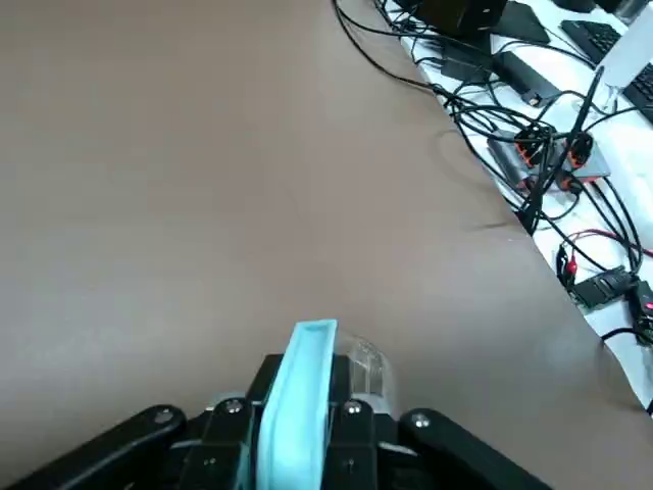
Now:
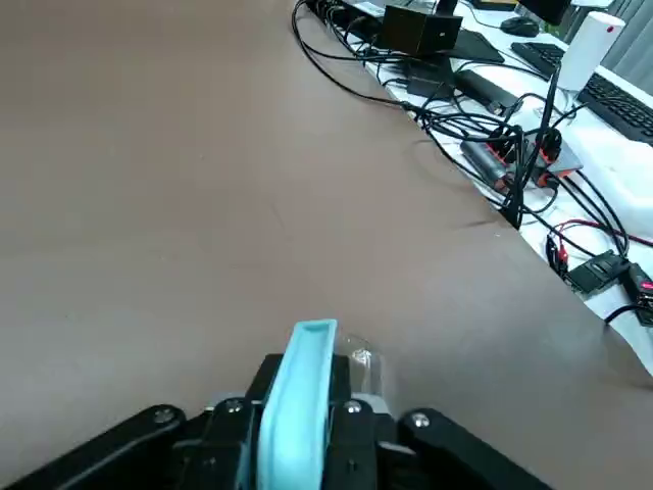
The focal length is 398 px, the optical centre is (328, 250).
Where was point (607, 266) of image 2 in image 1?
[615, 283]
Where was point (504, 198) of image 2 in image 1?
[523, 201]
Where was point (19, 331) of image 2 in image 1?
[52, 301]
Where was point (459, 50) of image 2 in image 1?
[503, 26]
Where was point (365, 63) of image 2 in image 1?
[401, 38]
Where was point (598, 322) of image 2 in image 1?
[595, 338]
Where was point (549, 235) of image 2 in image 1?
[562, 244]
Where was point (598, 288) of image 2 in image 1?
[601, 303]
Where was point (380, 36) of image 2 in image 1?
[420, 6]
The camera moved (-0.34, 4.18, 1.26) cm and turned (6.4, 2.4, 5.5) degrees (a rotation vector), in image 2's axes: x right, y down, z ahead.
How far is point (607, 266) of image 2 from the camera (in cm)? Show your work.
In image 1: (615, 283)
Lens distortion: small
Without the rotation = (615, 283) rotated by (-6.4, -2.4, -5.5) degrees = (597, 300)
Shift in y = 300 - 266 = 34 px
Pixels from centre = 300 - 250 = 50 px
Depth = (focal length · move down - pixels from centre · move ahead) / shift = (398 · 4.18 - 50 · 1.26) / 34 = (1663.64 - 63) / 34 = 1600.64 / 34 = 47.1 cm
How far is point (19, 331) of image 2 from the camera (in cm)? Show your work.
In image 1: (52, 301)
Lens distortion: small
Without the rotation = (52, 301) rotated by (-6.4, -2.4, -5.5) degrees = (28, 378)
Shift in y = 378 - 331 = 47 px
Pixels from centre = 378 - 250 = 128 px
Depth = (focal length · move down - pixels from centre · move ahead) / shift = (398 · 4.18 - 128 · 1.26) / 47 = (1663.64 - 161.28) / 47 = 1502.36 / 47 = 32.0 cm
